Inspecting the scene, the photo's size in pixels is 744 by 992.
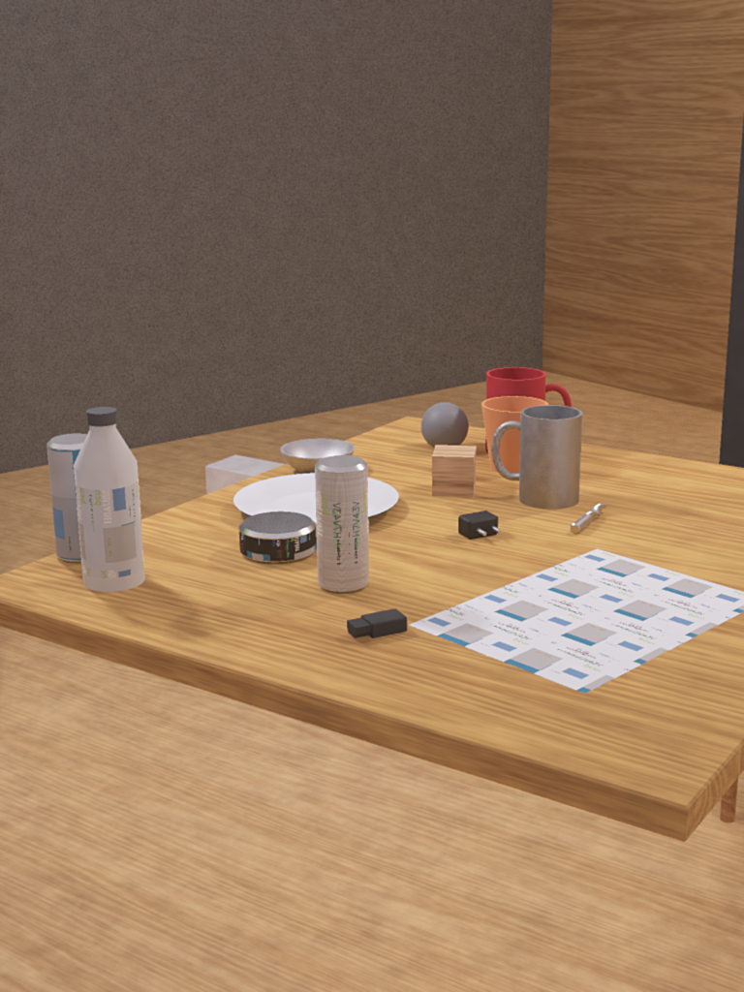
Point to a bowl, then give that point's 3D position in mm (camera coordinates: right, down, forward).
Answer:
[313, 451], at (-79, -60, 1807)

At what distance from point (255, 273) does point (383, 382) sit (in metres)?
0.816

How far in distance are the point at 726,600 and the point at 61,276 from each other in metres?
3.805

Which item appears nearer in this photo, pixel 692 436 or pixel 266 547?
pixel 266 547

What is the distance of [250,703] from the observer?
1.183m

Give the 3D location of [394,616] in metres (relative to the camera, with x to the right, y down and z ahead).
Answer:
(0.021, 0.114, 1.258)

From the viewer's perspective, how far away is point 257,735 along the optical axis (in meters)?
2.865

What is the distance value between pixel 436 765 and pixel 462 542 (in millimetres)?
1332

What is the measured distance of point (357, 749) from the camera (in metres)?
2.803

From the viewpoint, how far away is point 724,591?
135.1 cm

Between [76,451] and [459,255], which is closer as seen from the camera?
[76,451]

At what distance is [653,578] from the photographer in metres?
1.386

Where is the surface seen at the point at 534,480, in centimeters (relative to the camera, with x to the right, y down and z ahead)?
(19.5, -1.9, 160.6)

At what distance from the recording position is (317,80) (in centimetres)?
517.8

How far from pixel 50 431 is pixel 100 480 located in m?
3.635

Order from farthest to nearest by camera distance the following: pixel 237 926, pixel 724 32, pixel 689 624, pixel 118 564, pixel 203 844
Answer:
pixel 724 32, pixel 203 844, pixel 237 926, pixel 118 564, pixel 689 624

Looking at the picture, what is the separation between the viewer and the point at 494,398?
178.5 cm

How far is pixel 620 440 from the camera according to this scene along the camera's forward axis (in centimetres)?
510.6
